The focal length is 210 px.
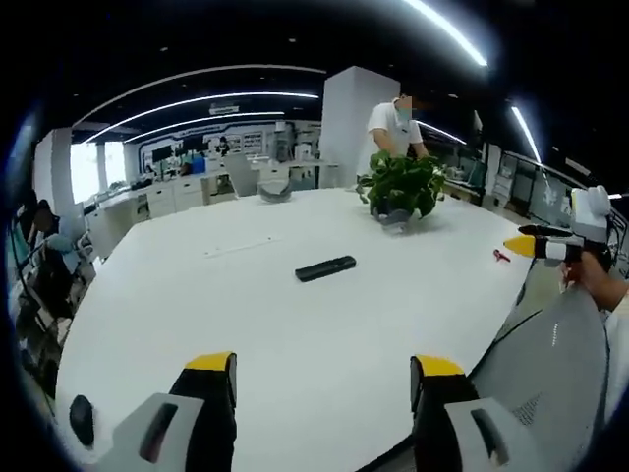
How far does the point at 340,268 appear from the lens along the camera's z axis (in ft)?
1.59

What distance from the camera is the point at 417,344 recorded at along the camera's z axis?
0.30m

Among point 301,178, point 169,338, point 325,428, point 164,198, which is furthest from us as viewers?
point 301,178

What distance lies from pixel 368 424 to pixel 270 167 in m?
2.76

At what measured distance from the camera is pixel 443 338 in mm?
303

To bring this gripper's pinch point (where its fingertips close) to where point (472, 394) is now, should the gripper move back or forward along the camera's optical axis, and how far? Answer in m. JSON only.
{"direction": "back", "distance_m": 0.071}

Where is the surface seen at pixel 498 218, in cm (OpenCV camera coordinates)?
(120.3, -23.4, 105.4)

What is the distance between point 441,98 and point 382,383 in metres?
4.51

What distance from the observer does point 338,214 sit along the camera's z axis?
83.4 cm

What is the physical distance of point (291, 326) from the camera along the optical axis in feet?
1.09

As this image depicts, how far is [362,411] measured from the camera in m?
0.20

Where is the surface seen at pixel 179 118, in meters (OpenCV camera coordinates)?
(-3.613, -3.313, 3.351)

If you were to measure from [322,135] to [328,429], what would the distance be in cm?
388.4

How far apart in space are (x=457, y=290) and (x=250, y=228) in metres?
0.66

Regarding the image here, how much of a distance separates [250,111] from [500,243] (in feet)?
18.23

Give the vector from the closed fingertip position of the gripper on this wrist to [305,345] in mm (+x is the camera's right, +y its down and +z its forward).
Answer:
(-29, 94, 176)

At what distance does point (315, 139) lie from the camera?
196.51 inches

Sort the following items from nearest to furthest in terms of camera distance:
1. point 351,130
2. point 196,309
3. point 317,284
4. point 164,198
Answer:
point 196,309
point 317,284
point 164,198
point 351,130

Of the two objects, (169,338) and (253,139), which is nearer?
(169,338)

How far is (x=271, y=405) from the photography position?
0.677 ft

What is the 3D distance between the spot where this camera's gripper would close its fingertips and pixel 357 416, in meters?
0.18

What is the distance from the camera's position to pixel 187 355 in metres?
0.25

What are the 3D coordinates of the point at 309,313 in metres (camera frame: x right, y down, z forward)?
(-0.030, 0.110, 0.364)

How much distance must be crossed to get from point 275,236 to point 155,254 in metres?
0.42

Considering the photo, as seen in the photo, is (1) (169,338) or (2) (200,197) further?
(2) (200,197)

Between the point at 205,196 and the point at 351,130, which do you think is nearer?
the point at 205,196

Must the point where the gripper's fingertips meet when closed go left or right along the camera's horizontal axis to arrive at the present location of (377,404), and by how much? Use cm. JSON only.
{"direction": "right", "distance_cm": 7.1}
